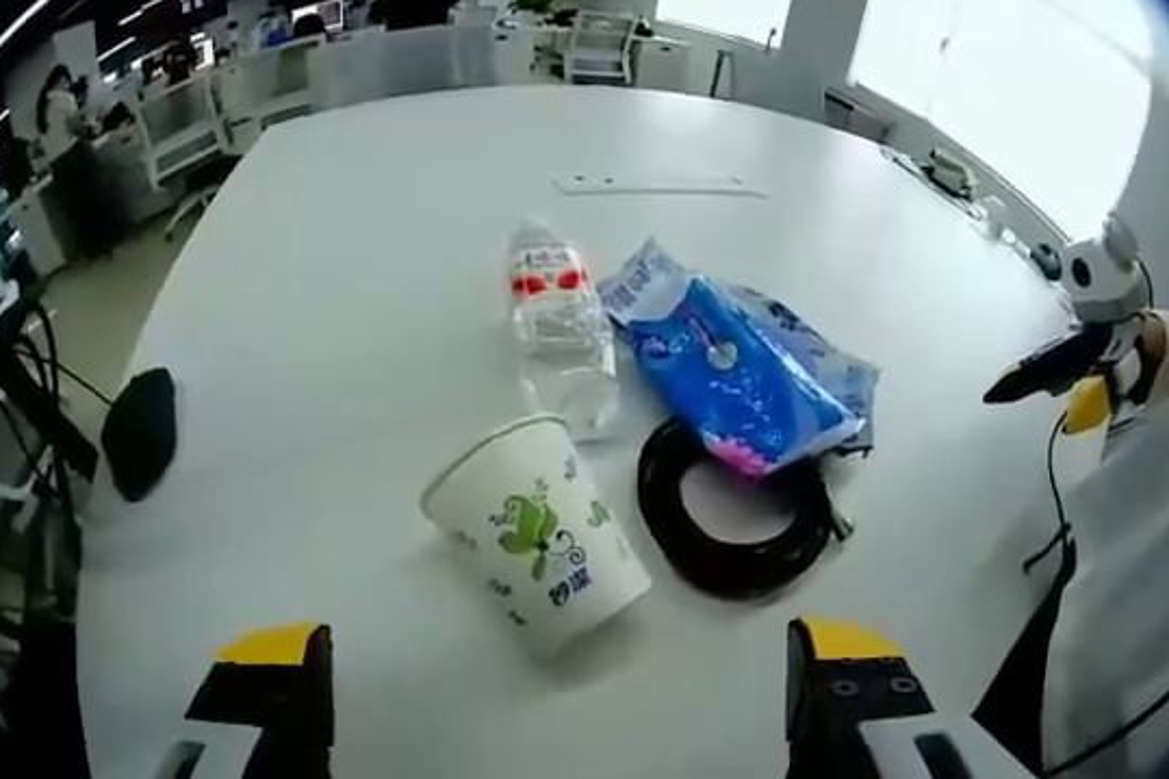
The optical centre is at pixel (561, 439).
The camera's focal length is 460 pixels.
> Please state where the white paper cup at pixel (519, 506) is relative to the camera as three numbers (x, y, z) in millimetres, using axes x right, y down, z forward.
-15, 28, 161
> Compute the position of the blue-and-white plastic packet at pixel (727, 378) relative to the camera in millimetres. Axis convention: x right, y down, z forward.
94, -28, 246
